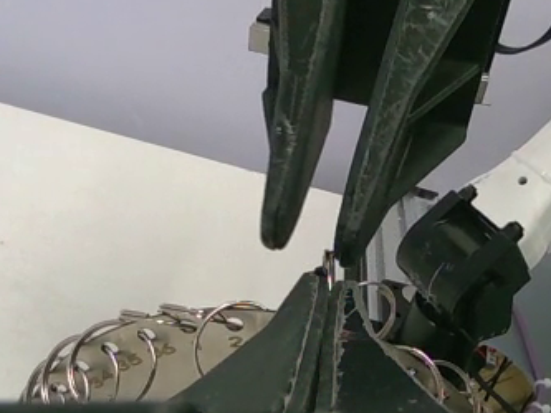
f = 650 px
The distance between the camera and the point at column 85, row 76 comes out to 0.749 m.
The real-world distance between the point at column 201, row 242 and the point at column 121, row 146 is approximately 0.171 m.
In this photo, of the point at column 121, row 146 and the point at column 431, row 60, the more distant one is the point at column 121, row 146.
